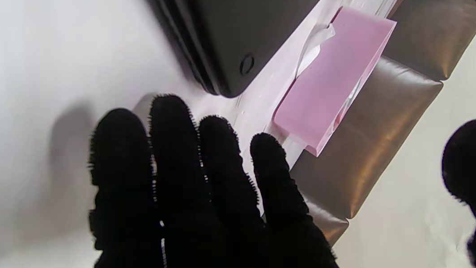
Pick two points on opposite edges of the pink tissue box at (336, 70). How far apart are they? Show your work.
Actual size ≈ 15.7 cm
Edges: (293, 139), (371, 15)
Size in pixels = √((371 - 293)² + (139 - 15)²) = 146 px
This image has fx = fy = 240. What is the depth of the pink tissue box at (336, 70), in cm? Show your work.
Distance from the camera = focal length × actual size / size in pixels = 240 × 15.7 / 146 = 25.8 cm
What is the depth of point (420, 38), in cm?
58.5
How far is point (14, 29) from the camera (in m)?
0.067
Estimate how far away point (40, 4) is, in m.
0.069
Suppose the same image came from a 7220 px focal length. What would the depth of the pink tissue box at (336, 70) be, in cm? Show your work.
Distance from the camera = focal length × actual size / size in pixels = 7220 × 15.7 / 146 = 776.4 cm
